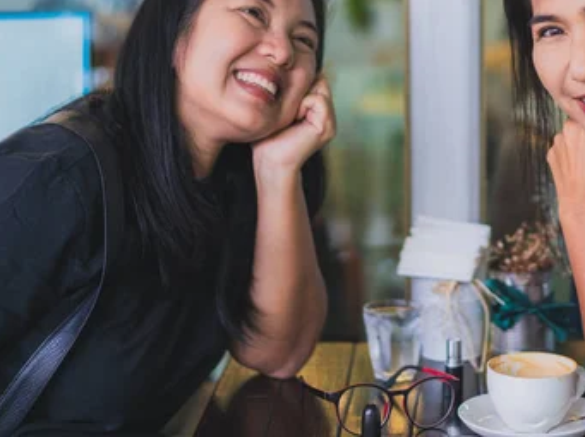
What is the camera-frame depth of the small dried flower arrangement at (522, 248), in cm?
177.8
